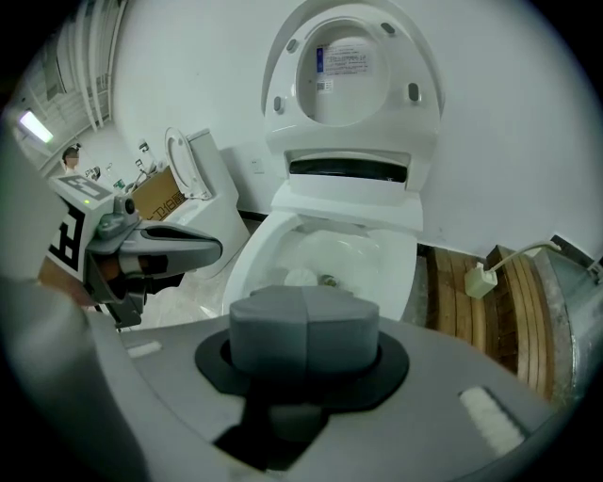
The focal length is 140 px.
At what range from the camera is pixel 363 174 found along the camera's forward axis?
11.37 inches

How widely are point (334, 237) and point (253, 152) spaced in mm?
584

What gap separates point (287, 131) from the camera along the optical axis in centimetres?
29.2

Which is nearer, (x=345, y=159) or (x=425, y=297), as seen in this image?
(x=345, y=159)

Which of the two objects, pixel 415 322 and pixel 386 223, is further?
pixel 415 322

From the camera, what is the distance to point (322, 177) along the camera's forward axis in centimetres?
33.0

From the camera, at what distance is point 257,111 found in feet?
1.508

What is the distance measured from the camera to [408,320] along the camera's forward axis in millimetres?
461

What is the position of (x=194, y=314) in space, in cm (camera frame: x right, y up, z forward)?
(-62.8, -43.9, 63.2)

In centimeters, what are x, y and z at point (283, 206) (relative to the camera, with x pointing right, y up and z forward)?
(-6.3, 9.2, 40.6)

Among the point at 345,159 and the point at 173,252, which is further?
the point at 345,159

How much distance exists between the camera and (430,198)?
43.9 cm

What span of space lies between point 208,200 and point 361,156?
0.729 metres

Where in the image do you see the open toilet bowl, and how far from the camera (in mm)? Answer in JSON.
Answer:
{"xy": [324, 246], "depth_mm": 468}

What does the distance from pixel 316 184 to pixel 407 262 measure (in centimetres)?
27.4

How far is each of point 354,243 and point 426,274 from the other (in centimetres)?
49.7

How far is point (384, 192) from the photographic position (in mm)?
285

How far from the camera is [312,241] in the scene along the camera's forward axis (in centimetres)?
47.3
